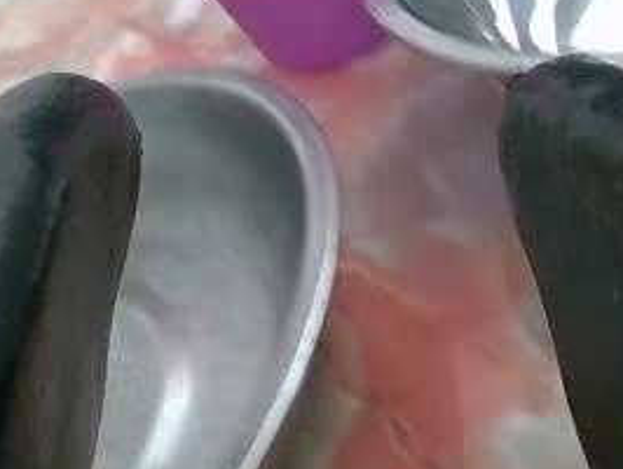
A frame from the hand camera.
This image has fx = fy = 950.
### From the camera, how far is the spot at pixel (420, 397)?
I'd estimate 16 cm.

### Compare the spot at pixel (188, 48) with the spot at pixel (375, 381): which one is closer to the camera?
The spot at pixel (375, 381) sits closer.

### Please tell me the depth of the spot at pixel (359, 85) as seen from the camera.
About 25 cm.

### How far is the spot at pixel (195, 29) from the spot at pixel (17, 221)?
Around 26 cm, point to point.

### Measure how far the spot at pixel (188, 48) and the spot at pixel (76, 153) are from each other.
It's about 23 cm.

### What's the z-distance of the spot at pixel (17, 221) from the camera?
Roughly 7 cm.

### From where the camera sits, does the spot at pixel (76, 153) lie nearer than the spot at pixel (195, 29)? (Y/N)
Y

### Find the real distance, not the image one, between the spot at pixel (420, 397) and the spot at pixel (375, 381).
Estimated: 1 cm.

